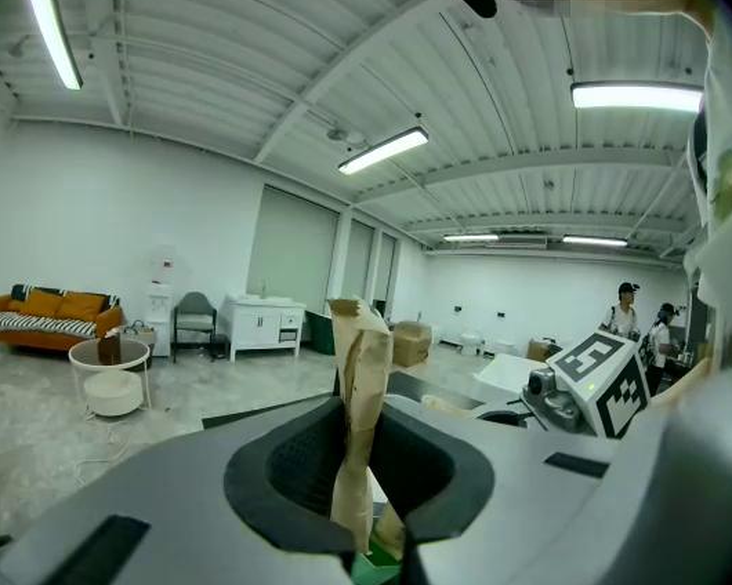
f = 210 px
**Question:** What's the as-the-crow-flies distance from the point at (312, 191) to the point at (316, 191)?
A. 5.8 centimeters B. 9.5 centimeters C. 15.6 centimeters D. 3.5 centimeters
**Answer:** B

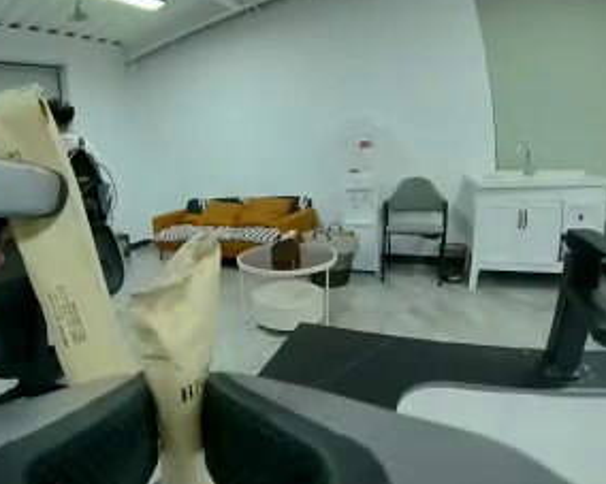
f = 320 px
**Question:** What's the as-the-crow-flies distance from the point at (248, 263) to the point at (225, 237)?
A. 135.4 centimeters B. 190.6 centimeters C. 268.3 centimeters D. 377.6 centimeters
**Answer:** A

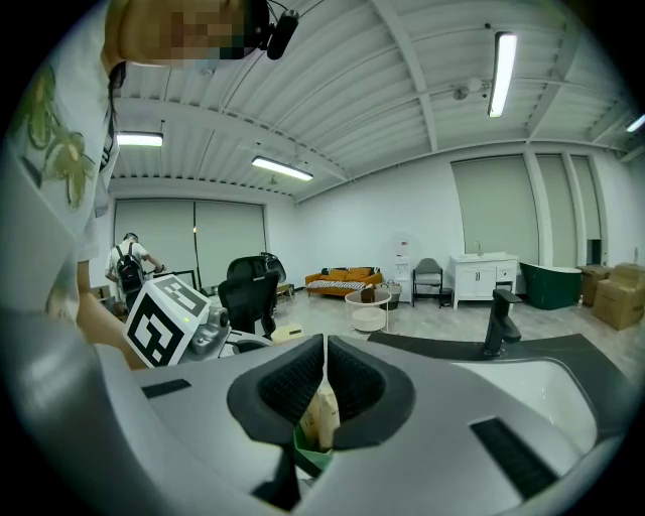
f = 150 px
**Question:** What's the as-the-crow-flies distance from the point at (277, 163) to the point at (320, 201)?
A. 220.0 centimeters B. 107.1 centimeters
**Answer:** A

